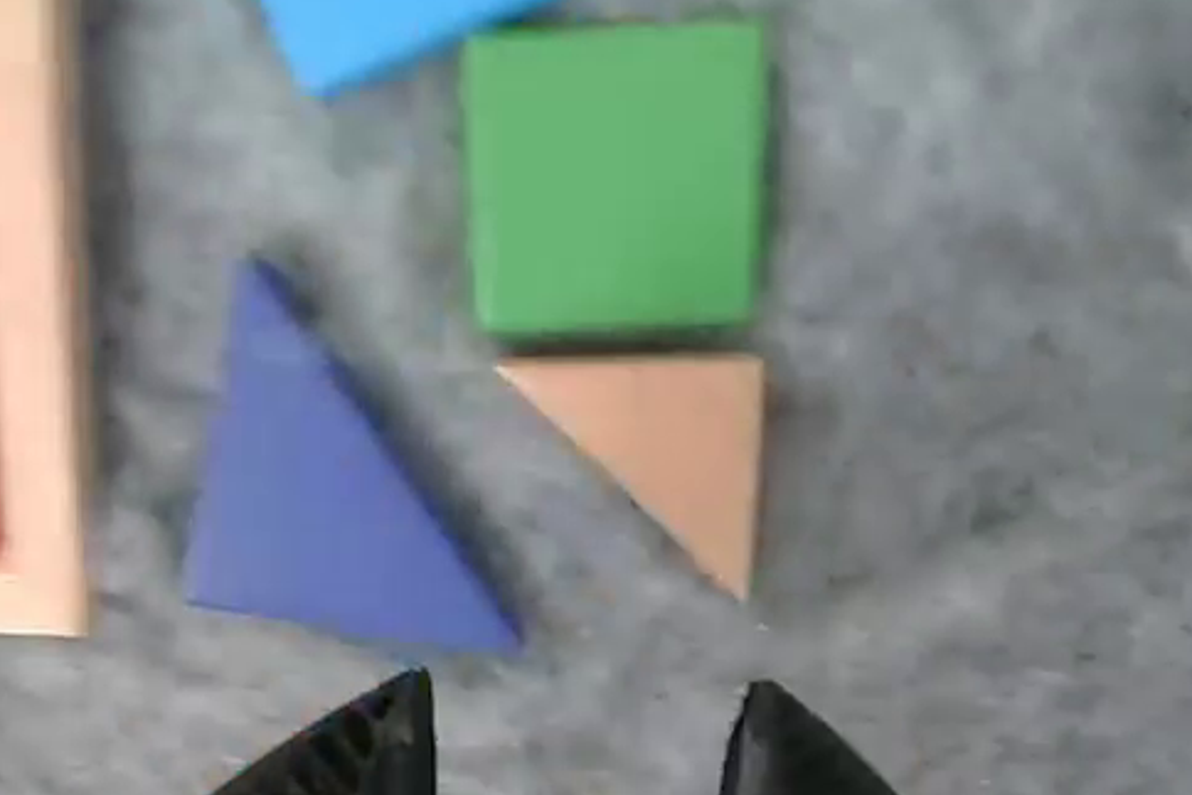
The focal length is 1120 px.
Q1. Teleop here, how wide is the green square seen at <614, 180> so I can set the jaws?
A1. 35 millimeters.

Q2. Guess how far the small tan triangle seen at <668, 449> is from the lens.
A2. 145 millimeters.

